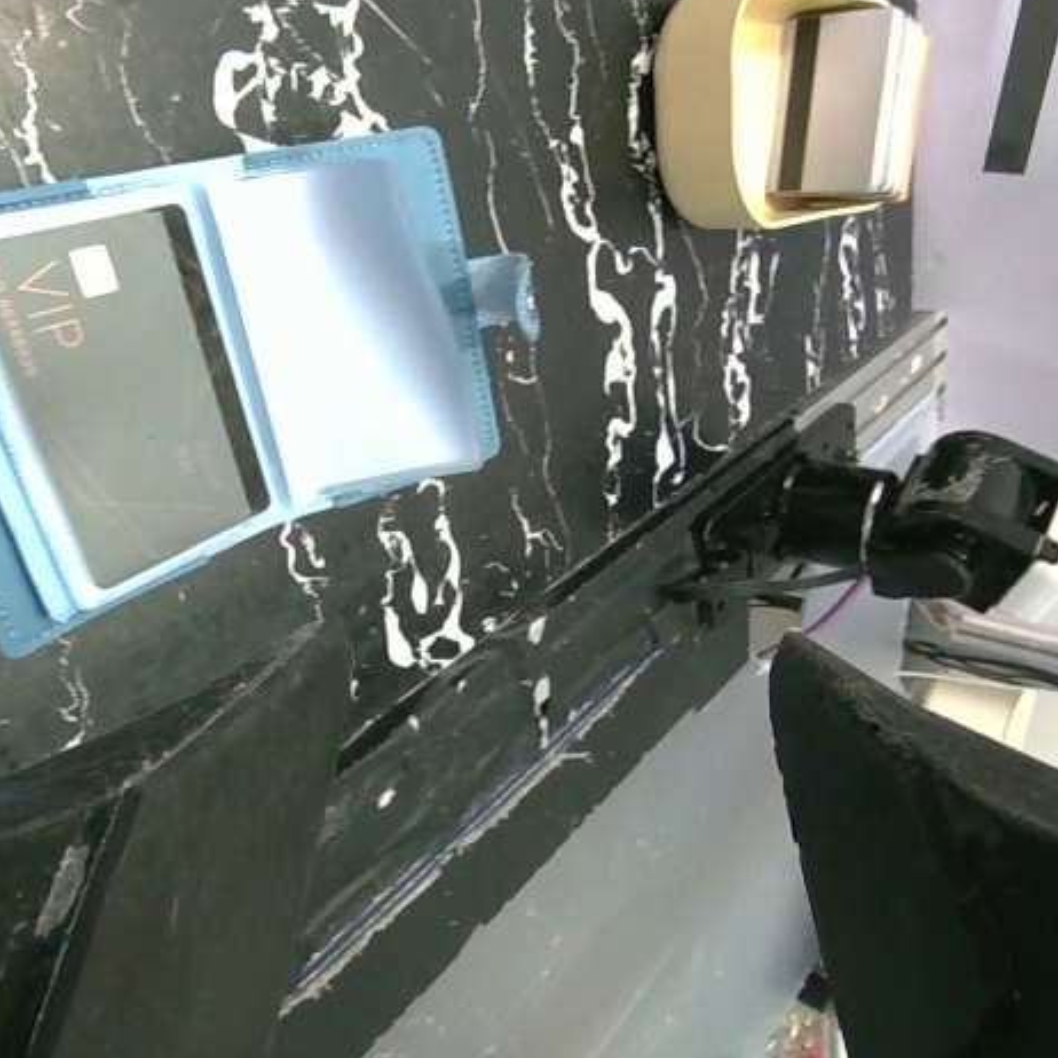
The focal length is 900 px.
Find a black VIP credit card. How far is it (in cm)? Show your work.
Pixel: (101, 317)
Edge pixels: (68, 225), (196, 544)
Size in pixels = √((196 − 68)² + (544 − 225)²) = 344 px
True size ≈ 8.4 cm
Depth = focal length × true size ÷ size in pixels = 900 × 8.4 ÷ 344 = 22.0 cm
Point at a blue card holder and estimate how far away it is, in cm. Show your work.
Pixel: (344, 305)
Edge pixels: (137, 175), (280, 522)
Size in pixels = √((280 − 137)² + (522 − 175)²) = 375 px
True size ≈ 9.9 cm
Depth = focal length × true size ÷ size in pixels = 900 × 9.9 ÷ 375 = 23.8 cm
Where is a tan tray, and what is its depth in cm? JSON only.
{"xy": [722, 44], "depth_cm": 35.2}
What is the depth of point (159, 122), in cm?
22.7
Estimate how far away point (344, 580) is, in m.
0.300
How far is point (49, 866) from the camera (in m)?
0.063
